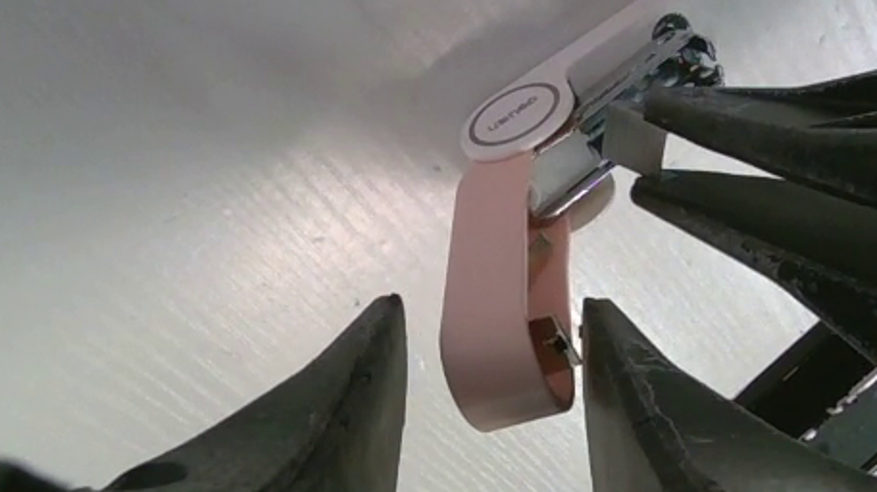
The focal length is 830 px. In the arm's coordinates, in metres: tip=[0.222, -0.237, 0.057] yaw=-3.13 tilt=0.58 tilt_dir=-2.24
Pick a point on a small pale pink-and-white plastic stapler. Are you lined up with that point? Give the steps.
Small pale pink-and-white plastic stapler: at (556, 129)
Spot straight below the gripper: (493, 314)
Error right in the picture ~ 0.023 m
Error up in the picture ~ 0.025 m
Picture right, in the arm's axes = (cos(yaw), sin(yaw)) = (cos(-3.13), sin(-3.13)) = (-1.000, -0.012)
Picture up, in the arm's axes = (-sin(yaw), cos(yaw)) = (0.012, -1.000)
Move = error right * picture right + error up * picture up = 0.023 * (-1.000, -0.012) + 0.025 * (0.012, -1.000) = (-0.023, -0.025) m
New position = tip + move = (0.222, -0.237) + (-0.023, -0.025) = (0.199, -0.262) m
Length of the move = sqrt((-0.023)**2 + (-0.025)**2) = 0.034 m
Lined up (within 0.02 m)? 0.034 >= 0.02, so no
